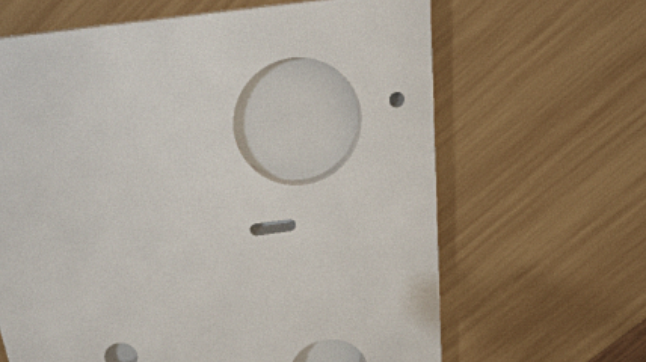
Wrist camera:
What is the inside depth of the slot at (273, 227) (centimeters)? 0.9 cm.
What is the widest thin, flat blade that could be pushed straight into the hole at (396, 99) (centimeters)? 0.6 cm.
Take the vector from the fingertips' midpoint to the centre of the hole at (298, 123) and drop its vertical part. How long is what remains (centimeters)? 4.2 cm.
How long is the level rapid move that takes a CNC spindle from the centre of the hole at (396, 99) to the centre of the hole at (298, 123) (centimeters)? 3.6 cm.
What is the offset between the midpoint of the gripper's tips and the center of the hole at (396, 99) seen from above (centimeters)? 7.4 cm.
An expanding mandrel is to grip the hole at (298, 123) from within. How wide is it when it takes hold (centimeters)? 4.6 cm.
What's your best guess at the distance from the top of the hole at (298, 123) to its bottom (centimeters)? 0.7 cm.
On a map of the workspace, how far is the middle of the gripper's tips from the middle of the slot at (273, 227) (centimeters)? 1.9 cm.
